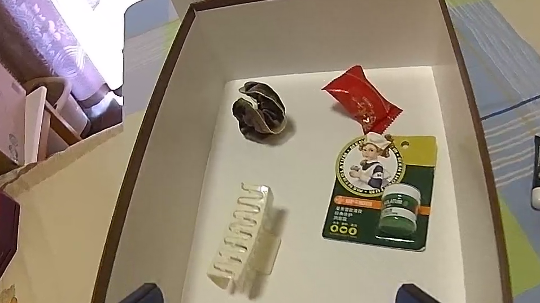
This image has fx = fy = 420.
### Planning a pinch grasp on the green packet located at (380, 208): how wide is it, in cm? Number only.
8.8

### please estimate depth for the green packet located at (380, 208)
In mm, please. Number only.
338

